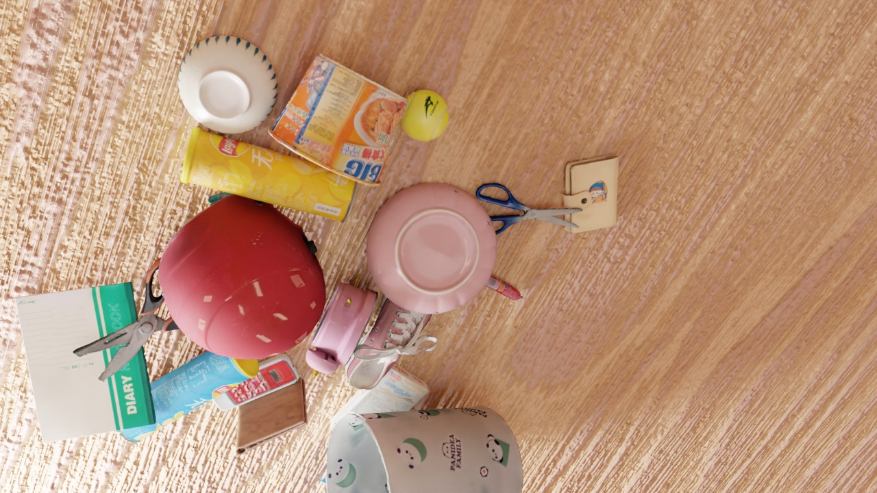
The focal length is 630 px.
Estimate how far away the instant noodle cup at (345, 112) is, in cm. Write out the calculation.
Edge pixels: (292, 95), (392, 147)
True span ≈ 13.8 cm
Apparent span = √((392 − 292)² + (147 − 95)²) = 113 px
Distance = focal length × true span / apparent span = 630 × 13.8 / 113 = 76.9 cm
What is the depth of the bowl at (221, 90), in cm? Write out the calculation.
Edge pixels: (178, 84), (277, 84)
True span ≈ 11.9 cm
Apparent span = 277 − 178 = 99 px
Distance = focal length × true span / apparent span = 630 × 11.9 / 99 = 75.7 cm
